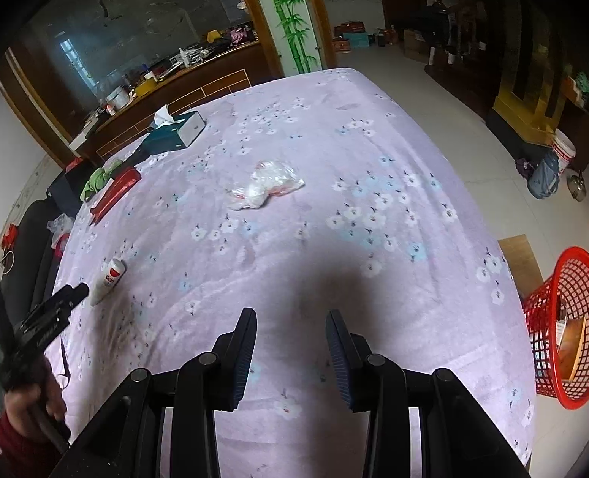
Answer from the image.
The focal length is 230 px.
(1) For the green cloth at (98, 180) and the red label at (114, 272), how much farther from the camera is the first?
Solution: The depth of the green cloth at (98, 180) minus the depth of the red label at (114, 272) comes out to 20.3 centimetres.
(2) For the wooden counter at (180, 79) and the purple flowered tablecloth at (332, 151), how much farther from the camera is the first?
Solution: The depth of the wooden counter at (180, 79) minus the depth of the purple flowered tablecloth at (332, 151) comes out to 42.4 centimetres.
(3) For the teal tissue box at (176, 132) and the spot at pixel (322, 141), how much farther from the camera is the first?
Solution: The depth of the teal tissue box at (176, 132) minus the depth of the spot at pixel (322, 141) comes out to 6.4 centimetres.
(4) For the red flat pack at (116, 193) and the spot at pixel (330, 141), how much farther from the camera is the first?
Solution: The depth of the red flat pack at (116, 193) minus the depth of the spot at pixel (330, 141) comes out to 8.6 centimetres.
(5) For the spot at pixel (380, 199) and the spot at pixel (428, 245), how much farther from the camera is the first?
Solution: The depth of the spot at pixel (380, 199) minus the depth of the spot at pixel (428, 245) comes out to 4.6 centimetres.
(6) Seen from the camera, which is farther off, the spot at pixel (286, 183) or the spot at pixel (299, 164)?
Solution: Of the spot at pixel (286, 183) and the spot at pixel (299, 164), the camera is farther from the spot at pixel (299, 164).
(7) i need the depth for the spot at pixel (187, 332)
Solution: Along the camera's viewing axis, the spot at pixel (187, 332) is 23.2 centimetres out.
(8) Tell me the distance between the teal tissue box at (176, 132) and the green cloth at (98, 180).
Solution: The straight-line distance between the teal tissue box at (176, 132) and the green cloth at (98, 180) is 33.6 centimetres.
